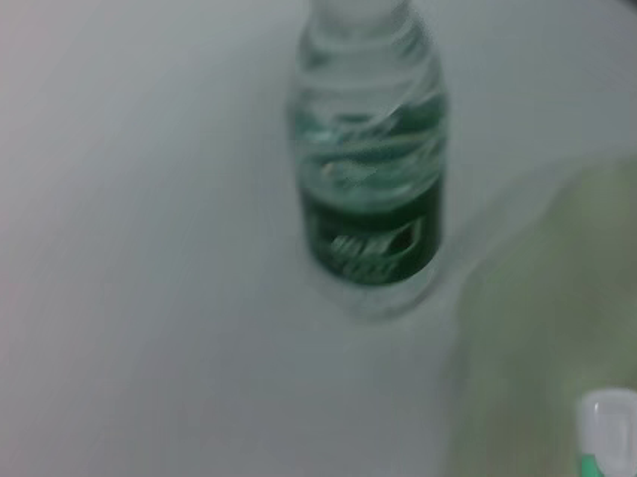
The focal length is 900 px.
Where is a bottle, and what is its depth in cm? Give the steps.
Location: (369, 97)
Opposite edges: (288, 114), (446, 114)
Apparent span = 446 - 288 = 158 px
Actual span ≈ 5.6 cm
Depth = focal length · actual span / apparent span = 900 · 5.6 / 158 = 31.9 cm
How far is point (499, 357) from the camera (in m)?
0.340
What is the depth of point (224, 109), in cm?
47.0
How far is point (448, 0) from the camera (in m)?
0.516
